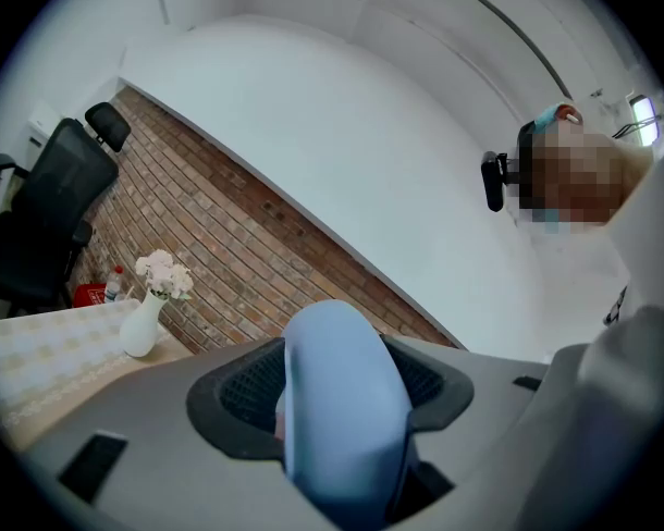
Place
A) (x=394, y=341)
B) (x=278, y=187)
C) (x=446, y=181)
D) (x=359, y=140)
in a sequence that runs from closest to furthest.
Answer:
(x=394, y=341), (x=278, y=187), (x=359, y=140), (x=446, y=181)

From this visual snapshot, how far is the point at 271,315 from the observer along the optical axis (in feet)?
2.340

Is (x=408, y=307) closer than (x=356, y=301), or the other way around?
(x=356, y=301)

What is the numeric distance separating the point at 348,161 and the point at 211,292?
88.2 centimetres

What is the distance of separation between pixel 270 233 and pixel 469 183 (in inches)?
53.56

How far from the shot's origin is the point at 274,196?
762mm

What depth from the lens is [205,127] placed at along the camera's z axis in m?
0.544

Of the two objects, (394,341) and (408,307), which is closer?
(394,341)

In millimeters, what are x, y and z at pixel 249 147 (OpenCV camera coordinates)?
(-371, -528, 593)

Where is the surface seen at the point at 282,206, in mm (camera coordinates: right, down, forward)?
(-246, -293, 767)

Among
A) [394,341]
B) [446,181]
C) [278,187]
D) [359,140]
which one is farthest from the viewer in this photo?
[446,181]

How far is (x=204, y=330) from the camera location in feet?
2.079

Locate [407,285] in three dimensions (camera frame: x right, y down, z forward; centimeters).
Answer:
(35.1, 9.6, 72.4)

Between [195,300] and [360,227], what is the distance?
2.724 ft

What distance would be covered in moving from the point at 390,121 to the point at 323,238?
0.847 meters

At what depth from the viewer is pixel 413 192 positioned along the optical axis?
0.756m

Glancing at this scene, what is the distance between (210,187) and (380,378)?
1007mm

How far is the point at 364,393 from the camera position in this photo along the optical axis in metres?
0.073

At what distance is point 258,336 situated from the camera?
2.265 feet

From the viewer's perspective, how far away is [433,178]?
31.53 inches

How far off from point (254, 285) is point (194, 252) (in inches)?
13.45

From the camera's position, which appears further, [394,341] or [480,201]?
[480,201]

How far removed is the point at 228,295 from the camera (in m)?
0.675
